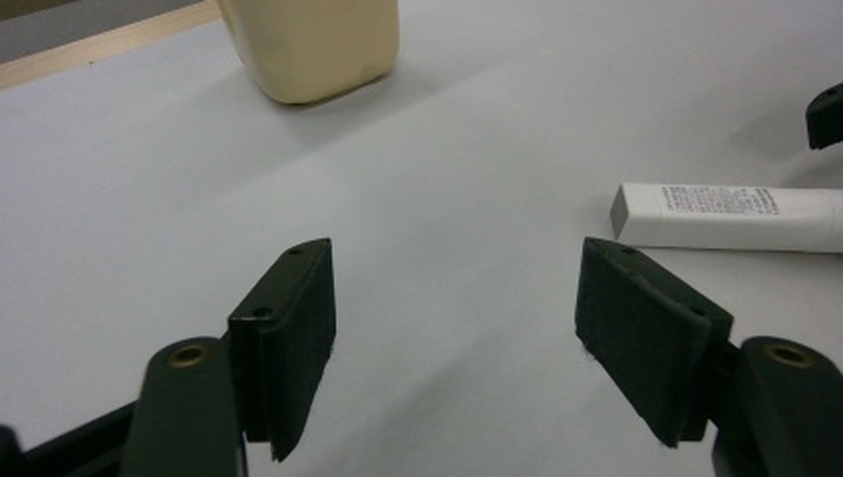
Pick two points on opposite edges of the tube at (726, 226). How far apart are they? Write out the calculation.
Real span ≈ 2.5 cm
Opposite edges: (726, 249), (728, 186)
Span in the image = √((728 - 726)² + (249 - 186)²) = 63 px
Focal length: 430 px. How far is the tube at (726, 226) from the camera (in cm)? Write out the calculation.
Distance = focal length · real span / span in the image = 430 · 2.5 / 63 = 17.1 cm
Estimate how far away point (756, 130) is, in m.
0.225
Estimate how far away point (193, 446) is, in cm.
5.0
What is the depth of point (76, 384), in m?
0.149
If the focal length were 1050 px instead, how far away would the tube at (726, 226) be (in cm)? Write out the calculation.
Distance = focal length · real span / span in the image = 1050 · 2.5 / 63 = 41.7 cm
